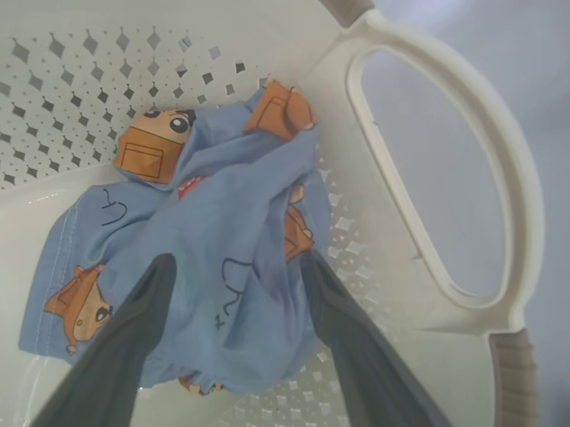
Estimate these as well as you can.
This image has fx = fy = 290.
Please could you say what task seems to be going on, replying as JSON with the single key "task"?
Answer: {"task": "handling a piece of fabric in a laundry basket"}
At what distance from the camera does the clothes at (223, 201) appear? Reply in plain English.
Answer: Looks like 103 mm.
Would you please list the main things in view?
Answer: Basket, patterned fabric, gripper fingers
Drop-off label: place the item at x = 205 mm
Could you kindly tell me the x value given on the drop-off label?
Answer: The x value on the label is 205 mm.
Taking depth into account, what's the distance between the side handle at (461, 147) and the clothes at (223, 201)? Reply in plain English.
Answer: About 366 mm, straight-line.
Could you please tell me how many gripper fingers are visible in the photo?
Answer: Two gripper fingers are visible.
